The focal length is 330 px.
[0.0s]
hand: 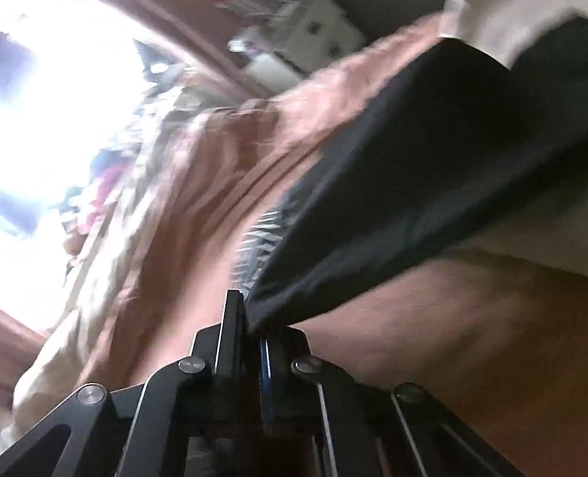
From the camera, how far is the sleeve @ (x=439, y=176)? 11.9cm
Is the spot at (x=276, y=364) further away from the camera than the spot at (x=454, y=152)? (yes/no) No
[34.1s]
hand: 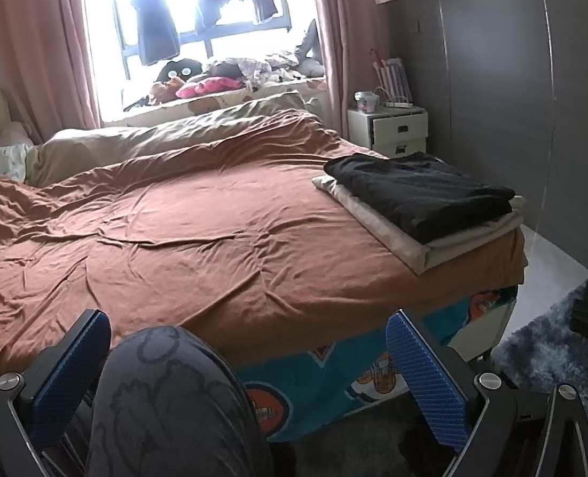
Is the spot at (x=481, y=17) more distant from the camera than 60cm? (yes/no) Yes
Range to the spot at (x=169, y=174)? 141.5cm
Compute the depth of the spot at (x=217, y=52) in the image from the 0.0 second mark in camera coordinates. 122.7cm
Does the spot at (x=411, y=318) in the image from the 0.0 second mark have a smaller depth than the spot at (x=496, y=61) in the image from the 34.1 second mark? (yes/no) Yes
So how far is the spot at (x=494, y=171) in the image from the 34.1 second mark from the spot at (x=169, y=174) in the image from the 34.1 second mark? 156.2cm
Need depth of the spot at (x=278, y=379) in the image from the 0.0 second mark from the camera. 8.1cm
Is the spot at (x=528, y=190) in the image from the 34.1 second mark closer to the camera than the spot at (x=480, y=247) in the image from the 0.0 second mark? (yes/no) No
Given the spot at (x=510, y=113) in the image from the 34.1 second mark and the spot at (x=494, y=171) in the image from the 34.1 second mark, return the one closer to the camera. The spot at (x=510, y=113) in the image from the 34.1 second mark
